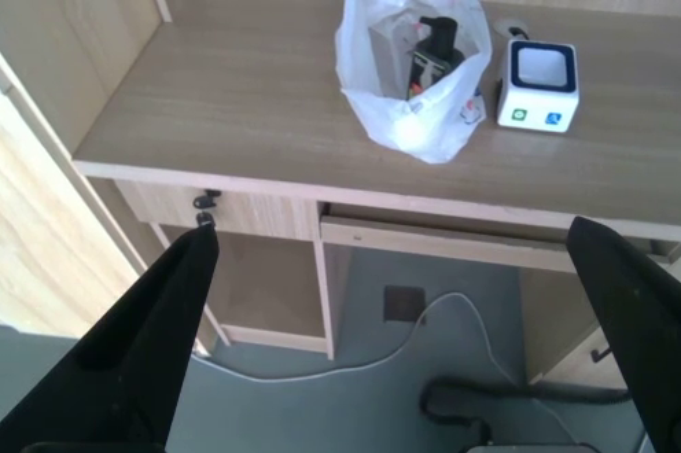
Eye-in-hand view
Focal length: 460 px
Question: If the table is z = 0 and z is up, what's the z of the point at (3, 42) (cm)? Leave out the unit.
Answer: 14.3

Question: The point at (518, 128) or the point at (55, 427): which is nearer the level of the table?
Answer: point at (518, 128)

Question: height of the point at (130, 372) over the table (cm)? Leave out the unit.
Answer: 32.0

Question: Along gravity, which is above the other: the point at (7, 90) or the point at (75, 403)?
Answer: point at (75, 403)

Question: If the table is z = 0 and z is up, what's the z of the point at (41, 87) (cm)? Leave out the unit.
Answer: 8.6

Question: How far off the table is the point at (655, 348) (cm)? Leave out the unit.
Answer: 31.4

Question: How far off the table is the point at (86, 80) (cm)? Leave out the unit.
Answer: 4.5

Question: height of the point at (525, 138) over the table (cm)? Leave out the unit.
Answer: 0.0

